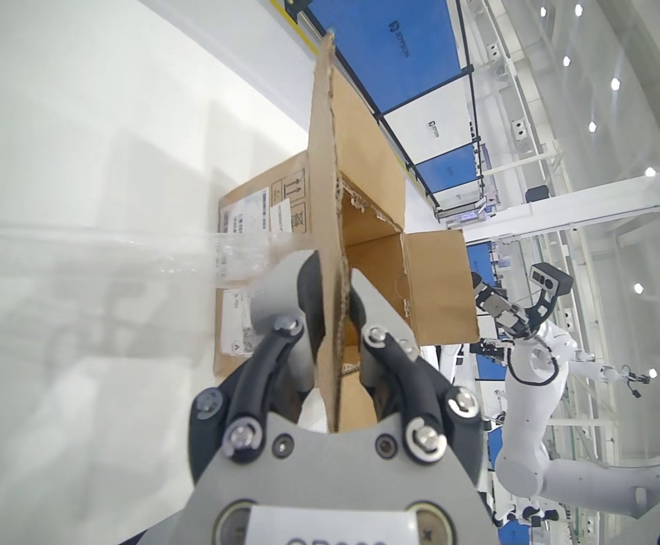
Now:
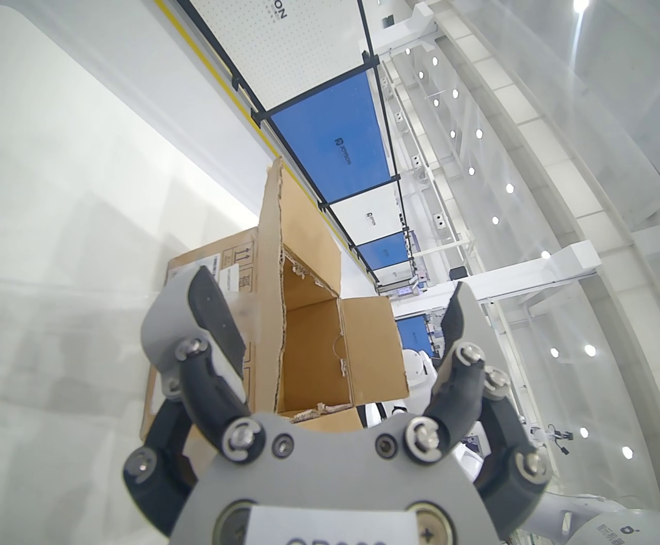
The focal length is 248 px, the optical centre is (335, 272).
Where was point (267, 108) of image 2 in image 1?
out of view
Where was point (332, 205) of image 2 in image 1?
[386, 115]
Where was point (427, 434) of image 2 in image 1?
on the gripper
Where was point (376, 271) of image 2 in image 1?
[437, 194]
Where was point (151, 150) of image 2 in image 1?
[136, 27]
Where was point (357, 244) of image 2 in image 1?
[415, 163]
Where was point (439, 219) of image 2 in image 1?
[519, 126]
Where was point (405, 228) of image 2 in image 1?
[475, 139]
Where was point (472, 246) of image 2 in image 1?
[558, 161]
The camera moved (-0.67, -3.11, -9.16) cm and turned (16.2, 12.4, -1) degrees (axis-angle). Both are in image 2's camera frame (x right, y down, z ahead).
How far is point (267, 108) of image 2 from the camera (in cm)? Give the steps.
Match in image 1: out of view, so can't triangulate
Depth: about 216.3 cm
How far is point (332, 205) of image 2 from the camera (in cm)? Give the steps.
Match in image 1: (386, 115)
Lens distortion: small
Without the rotation = (386, 115) rotated by (-16.2, -12.4, 1) degrees = (330, 203)
Shift in x = 330 - 332 = -2 px, too small to triangulate
Depth: about 339.1 cm
